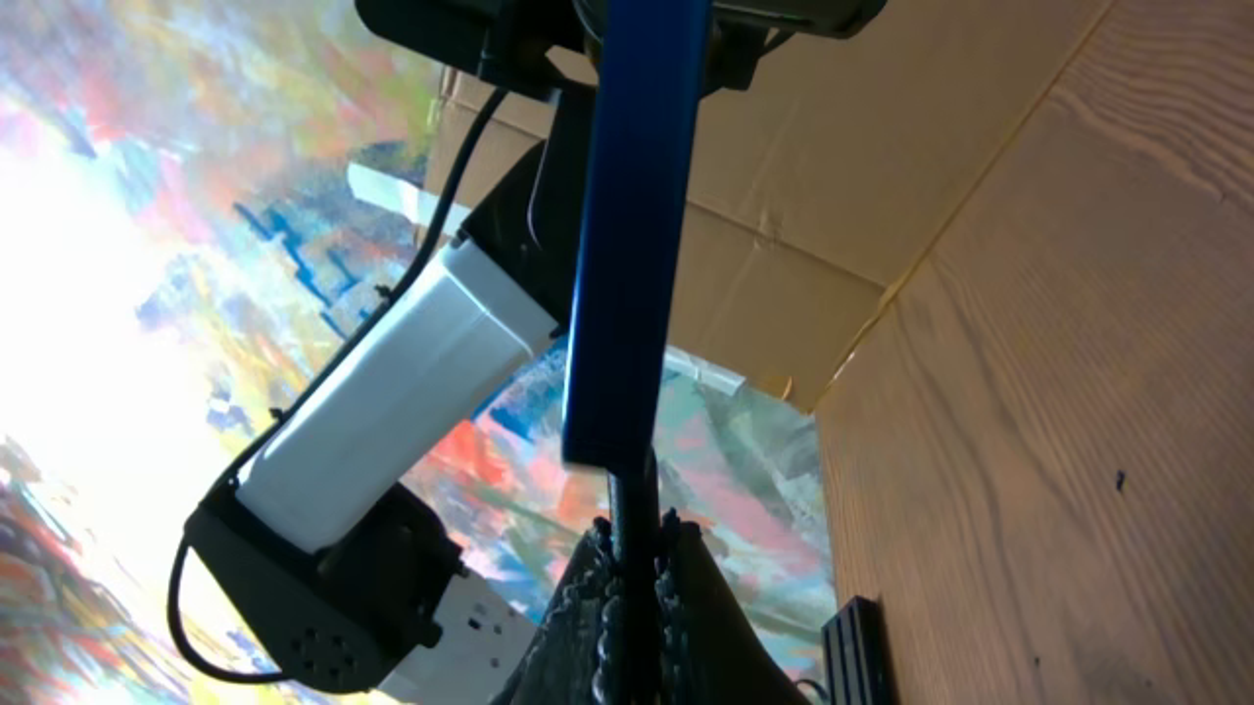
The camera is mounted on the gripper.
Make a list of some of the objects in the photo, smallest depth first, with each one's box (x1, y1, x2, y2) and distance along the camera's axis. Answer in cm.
- black plastic part: [823, 597, 893, 705], 52.5 cm
- cardboard sheet: [427, 0, 1101, 411], 73.0 cm
- colorful painted backdrop: [0, 0, 835, 703], 96.6 cm

